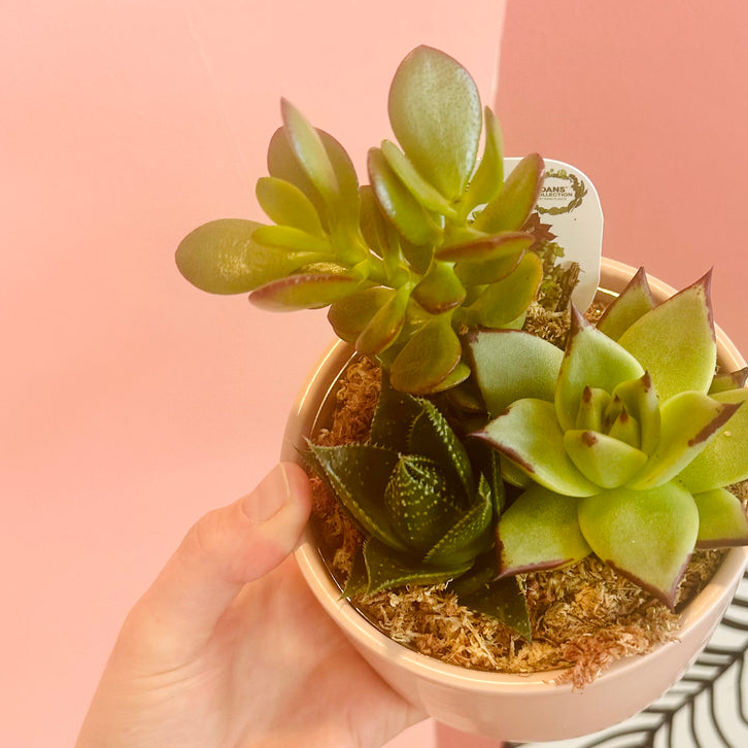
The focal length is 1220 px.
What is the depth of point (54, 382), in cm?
42.0
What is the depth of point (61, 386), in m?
0.420
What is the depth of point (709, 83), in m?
0.426
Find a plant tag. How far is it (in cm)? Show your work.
Pixel: (568, 225)
Endpoints: (550, 160), (589, 305)
Span in the image = √((589 − 550)² + (305 − 160)²) = 150 px
Real span ≈ 3.8 cm
Depth = focal length × real span ÷ span in the image = 1220 × 3.8 ÷ 150 = 30.9 cm
